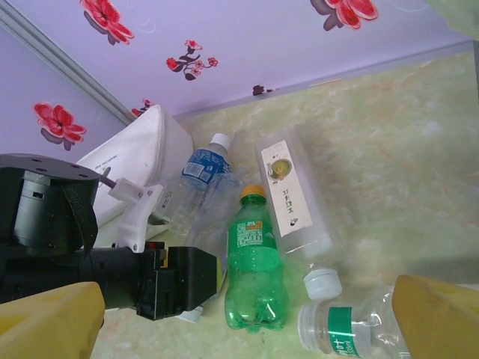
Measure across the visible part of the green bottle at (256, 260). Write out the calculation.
Real span ~ 16.0 cm
Edge pixels: (256, 185), (256, 332)
Span in pixels = 332 - 185 = 147 px
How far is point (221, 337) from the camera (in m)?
0.316
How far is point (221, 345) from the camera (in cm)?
31.1
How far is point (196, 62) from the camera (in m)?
0.555
